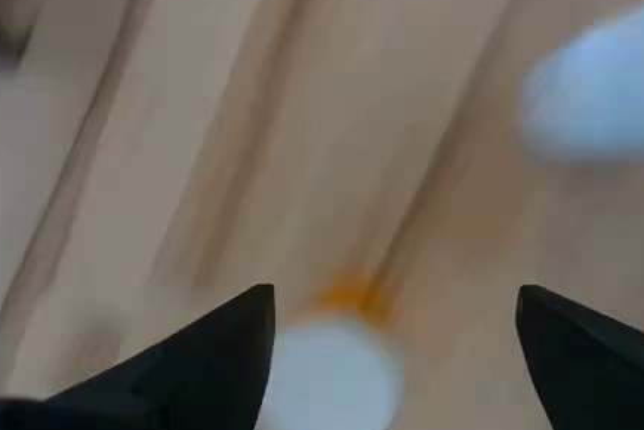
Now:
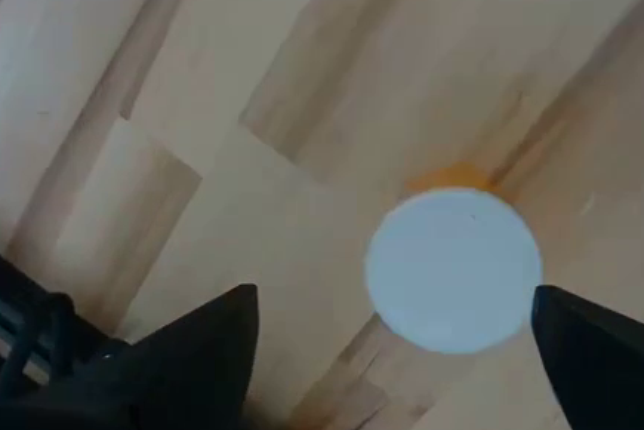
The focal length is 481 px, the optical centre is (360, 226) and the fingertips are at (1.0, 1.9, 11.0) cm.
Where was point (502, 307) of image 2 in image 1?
[364, 418]
